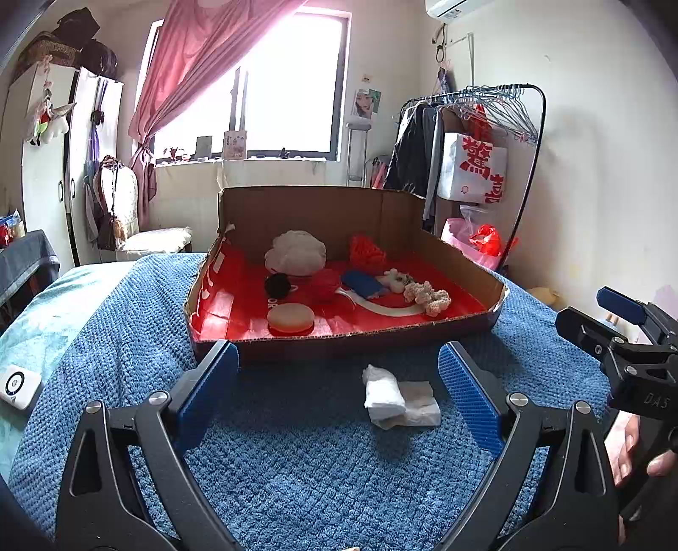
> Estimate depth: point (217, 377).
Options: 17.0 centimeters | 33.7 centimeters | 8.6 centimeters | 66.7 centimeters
8.6 centimeters
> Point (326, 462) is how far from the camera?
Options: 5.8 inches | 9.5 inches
5.8 inches
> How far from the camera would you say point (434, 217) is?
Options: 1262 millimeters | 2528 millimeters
1262 millimeters
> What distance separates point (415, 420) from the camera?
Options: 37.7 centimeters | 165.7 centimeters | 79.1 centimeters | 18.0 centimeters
18.0 centimeters
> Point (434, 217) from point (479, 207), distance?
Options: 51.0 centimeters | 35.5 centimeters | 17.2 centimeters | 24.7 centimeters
24.7 centimeters
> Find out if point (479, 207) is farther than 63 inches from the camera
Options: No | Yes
No
